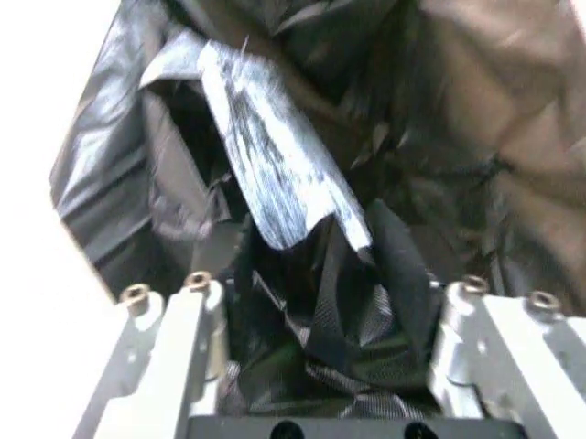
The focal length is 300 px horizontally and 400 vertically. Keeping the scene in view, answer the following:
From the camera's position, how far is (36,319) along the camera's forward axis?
0.730 ft

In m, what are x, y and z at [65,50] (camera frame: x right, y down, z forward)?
(-0.188, -0.105, 0.244)

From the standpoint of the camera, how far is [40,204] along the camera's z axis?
22.9 centimetres

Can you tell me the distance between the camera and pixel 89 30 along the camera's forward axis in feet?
0.827

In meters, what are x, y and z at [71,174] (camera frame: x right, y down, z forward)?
(-0.144, -0.022, 0.193)

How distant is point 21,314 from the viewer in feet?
0.719

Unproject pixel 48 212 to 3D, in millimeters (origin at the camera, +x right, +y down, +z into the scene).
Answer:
(-191, -4, 230)

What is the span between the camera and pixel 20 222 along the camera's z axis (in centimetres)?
22.3

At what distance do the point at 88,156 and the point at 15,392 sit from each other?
0.473 feet

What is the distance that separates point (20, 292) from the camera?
22.0 centimetres

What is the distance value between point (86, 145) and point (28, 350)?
0.127 meters

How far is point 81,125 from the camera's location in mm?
204

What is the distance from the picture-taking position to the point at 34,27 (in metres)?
0.236

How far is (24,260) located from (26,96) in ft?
0.315

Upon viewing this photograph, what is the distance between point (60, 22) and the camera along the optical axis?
0.800 feet
